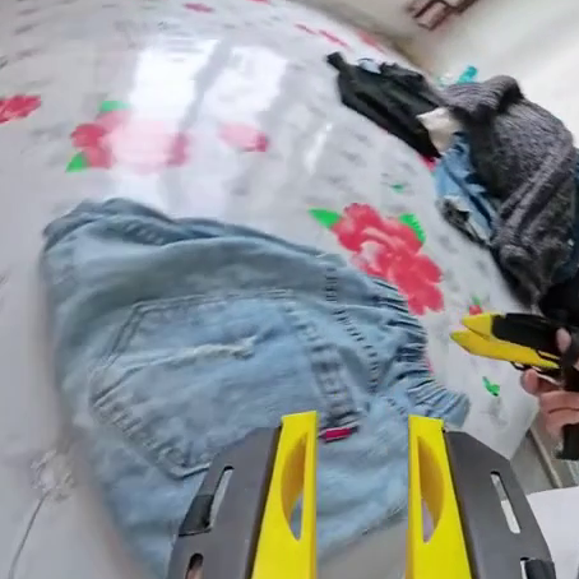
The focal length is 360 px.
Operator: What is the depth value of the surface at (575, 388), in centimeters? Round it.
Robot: The camera is 23 cm from the surface at (575, 388).
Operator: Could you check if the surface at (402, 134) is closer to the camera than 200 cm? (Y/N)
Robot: Y
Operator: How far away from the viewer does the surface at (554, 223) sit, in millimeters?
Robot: Around 656 mm.
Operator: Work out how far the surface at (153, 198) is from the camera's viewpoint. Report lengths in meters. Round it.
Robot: The depth is 0.31 m.
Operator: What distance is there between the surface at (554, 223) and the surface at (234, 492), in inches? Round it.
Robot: I'd say 33 in.
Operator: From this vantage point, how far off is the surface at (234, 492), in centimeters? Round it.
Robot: Its depth is about 8 cm.
